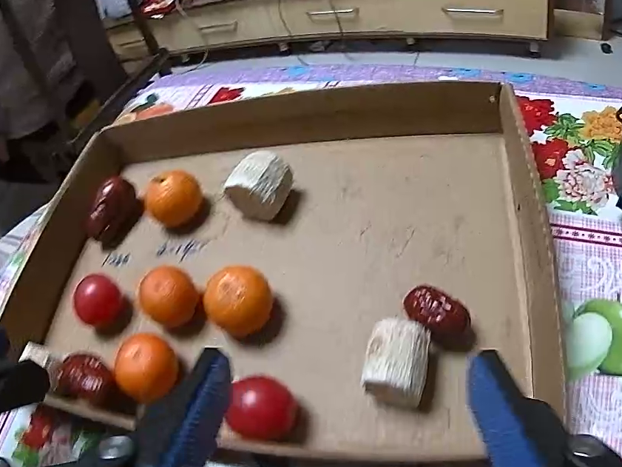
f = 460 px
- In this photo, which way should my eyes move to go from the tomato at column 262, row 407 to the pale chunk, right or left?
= right
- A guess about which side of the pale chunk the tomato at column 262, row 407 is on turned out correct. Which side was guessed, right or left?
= left
